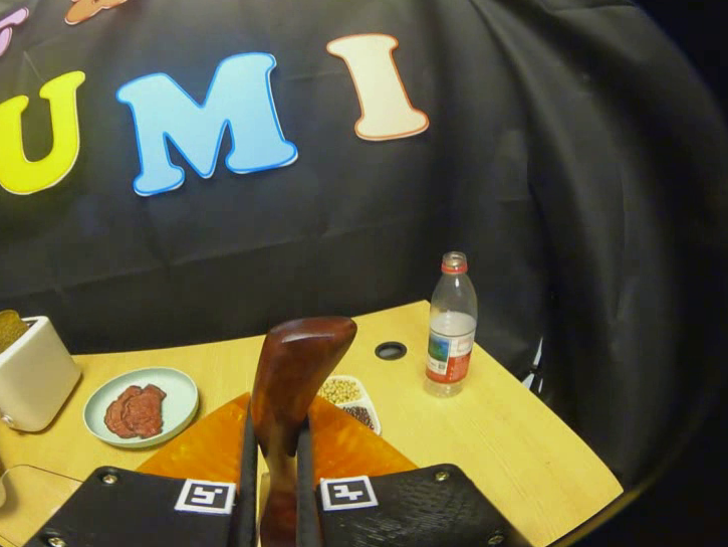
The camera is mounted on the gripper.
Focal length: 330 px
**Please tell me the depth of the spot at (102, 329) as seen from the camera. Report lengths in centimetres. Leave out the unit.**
56.1

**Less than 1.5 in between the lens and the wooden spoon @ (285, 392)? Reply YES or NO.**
NO

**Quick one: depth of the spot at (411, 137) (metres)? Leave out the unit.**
0.652

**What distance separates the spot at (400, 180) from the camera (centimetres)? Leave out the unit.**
67.0

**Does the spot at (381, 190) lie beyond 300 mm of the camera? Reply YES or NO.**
YES

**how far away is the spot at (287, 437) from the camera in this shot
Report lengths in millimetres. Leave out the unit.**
103

